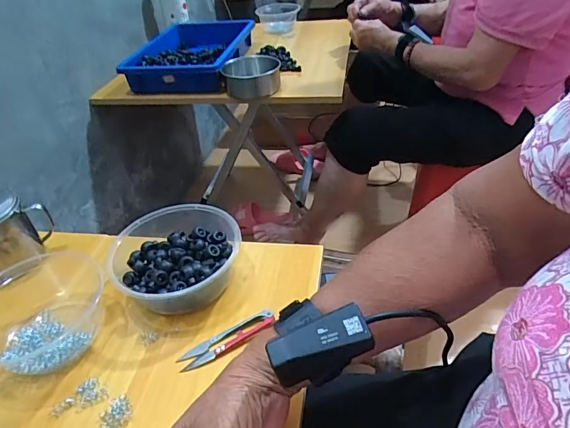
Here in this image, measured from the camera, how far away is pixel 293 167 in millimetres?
1533

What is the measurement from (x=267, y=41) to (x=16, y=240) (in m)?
0.862

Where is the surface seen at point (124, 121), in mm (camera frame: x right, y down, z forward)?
(-414, -238, 1067)

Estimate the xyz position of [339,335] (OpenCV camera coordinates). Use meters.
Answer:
(0.036, 0.081, 0.274)

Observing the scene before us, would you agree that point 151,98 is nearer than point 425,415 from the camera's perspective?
No

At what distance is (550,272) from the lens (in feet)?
0.723

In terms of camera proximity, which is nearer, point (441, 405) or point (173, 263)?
point (441, 405)

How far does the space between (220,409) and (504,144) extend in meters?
0.872

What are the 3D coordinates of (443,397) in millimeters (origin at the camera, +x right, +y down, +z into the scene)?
(133, 154, 348)

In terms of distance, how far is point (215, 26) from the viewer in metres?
1.135

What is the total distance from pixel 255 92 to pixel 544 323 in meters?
0.753

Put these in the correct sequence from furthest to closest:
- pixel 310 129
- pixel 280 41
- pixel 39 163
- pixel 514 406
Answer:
1. pixel 310 129
2. pixel 280 41
3. pixel 39 163
4. pixel 514 406

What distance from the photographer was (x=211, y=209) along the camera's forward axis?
495mm

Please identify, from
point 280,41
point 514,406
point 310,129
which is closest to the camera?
point 514,406

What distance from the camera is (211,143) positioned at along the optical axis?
1.690 meters

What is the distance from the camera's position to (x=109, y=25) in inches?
40.27

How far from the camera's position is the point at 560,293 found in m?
0.198

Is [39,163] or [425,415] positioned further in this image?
[39,163]

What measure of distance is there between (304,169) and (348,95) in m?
0.297

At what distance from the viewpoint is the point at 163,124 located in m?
1.225

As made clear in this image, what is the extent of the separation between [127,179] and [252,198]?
1.380 feet

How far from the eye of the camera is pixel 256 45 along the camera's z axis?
42.97 inches

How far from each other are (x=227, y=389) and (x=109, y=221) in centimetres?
84.4
